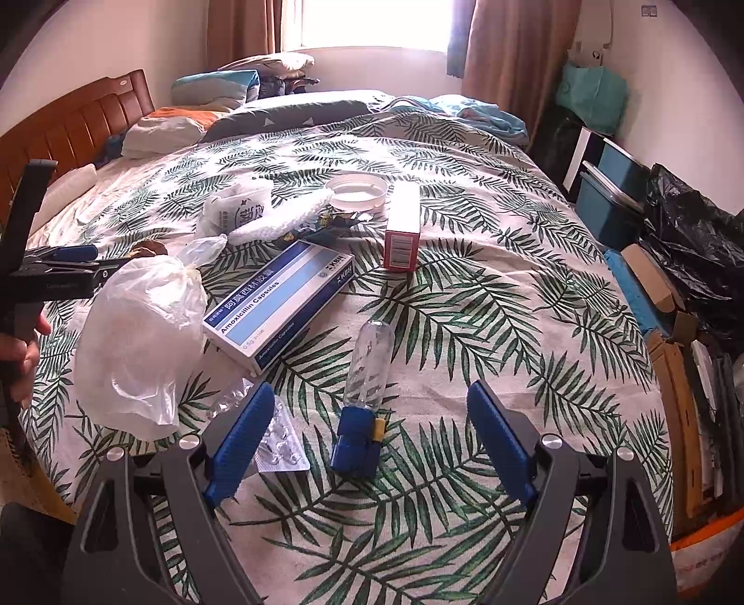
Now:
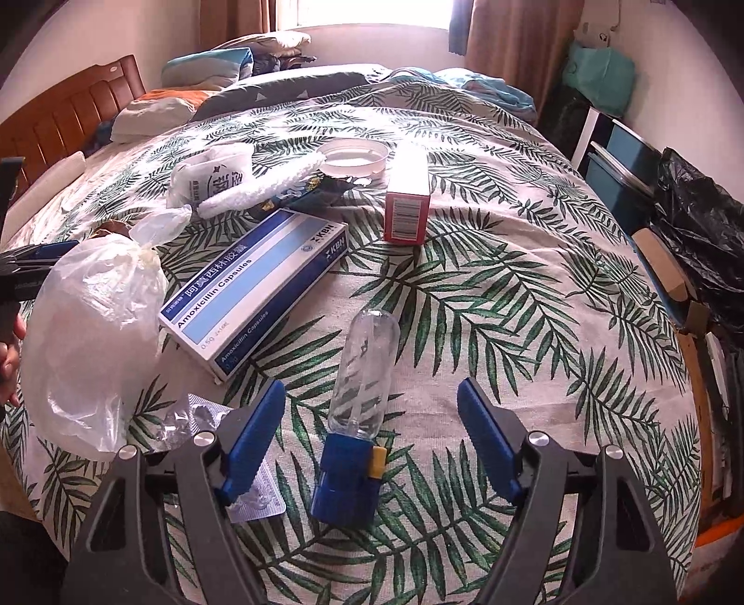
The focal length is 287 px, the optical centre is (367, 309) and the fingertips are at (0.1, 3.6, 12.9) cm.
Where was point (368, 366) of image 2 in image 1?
[372, 363]
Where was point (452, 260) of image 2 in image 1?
[438, 283]
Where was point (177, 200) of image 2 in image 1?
[207, 226]
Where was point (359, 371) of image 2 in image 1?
[365, 366]
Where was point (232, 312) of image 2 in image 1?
[267, 322]
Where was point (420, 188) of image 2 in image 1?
[412, 227]
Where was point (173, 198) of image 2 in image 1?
[203, 224]
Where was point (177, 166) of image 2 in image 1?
[208, 196]
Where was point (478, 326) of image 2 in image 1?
[456, 334]
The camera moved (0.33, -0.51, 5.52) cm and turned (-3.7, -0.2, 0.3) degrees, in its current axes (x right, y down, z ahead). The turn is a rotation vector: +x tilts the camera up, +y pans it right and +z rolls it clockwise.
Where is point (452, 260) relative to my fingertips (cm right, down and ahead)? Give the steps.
Same point in image 1: (438, 283)
Lens distortion: too large to triangulate
Depth by eye ≈ 20.7 cm
Right of the camera ≈ 6.4 cm
Down from the camera ≈ -3.7 cm
From the fingertips = (right, down, depth) − fingertips = (6.4, -3.7, 20.7) − (0.1, 3.6, 12.9) = (6.3, -7.3, 7.8) cm
Between the fingers? no
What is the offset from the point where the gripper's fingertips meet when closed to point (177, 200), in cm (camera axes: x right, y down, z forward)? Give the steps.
Same point in image 1: (207, 226)
Lens distortion: too large to triangulate
Depth by eye ≈ 22.1 cm
Right of the camera ≈ -18.7 cm
Down from the camera ≈ -10.7 cm
From the fingertips = (right, down, depth) − fingertips = (-18.7, -10.7, 22.1) − (0.1, 3.6, 12.9) = (-18.8, -14.3, 9.2) cm
Between the fingers? no
